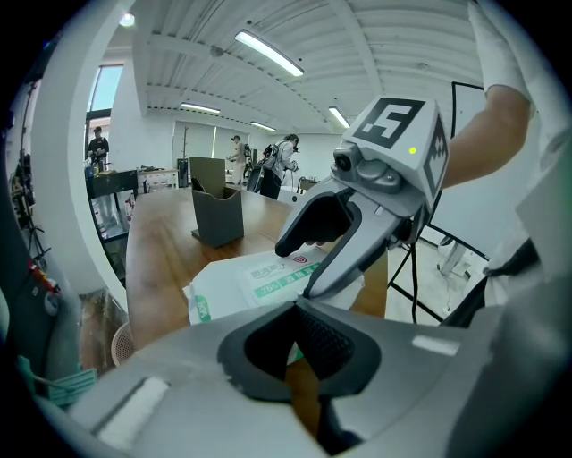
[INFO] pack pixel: (247, 287)
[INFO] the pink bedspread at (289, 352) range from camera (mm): No pink bedspread visible
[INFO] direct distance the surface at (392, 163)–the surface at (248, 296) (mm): 167
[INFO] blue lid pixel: No blue lid in this image
